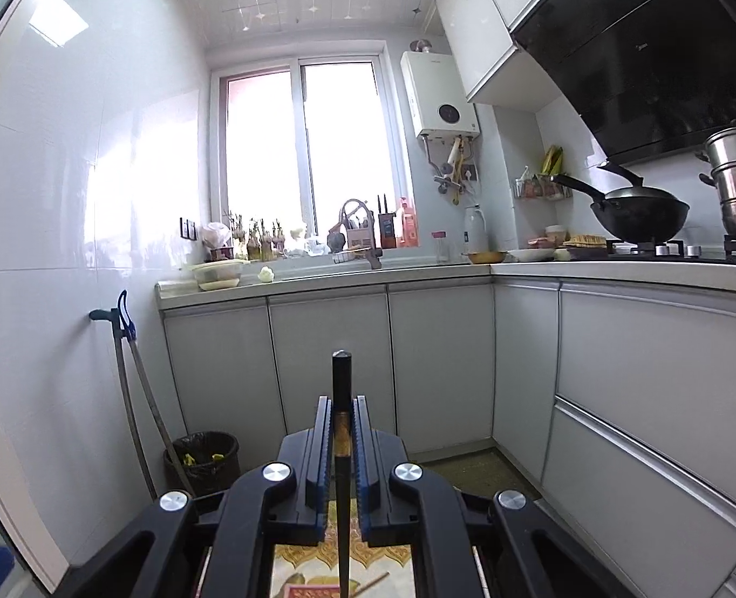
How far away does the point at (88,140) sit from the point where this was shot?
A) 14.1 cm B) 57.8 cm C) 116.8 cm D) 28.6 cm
B
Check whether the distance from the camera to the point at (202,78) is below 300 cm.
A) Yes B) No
A
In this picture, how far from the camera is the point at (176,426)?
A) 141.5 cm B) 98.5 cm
B
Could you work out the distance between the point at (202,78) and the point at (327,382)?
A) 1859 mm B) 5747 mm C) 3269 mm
A
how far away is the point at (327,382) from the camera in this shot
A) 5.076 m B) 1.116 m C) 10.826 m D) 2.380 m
B
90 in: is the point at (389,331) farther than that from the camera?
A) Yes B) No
B
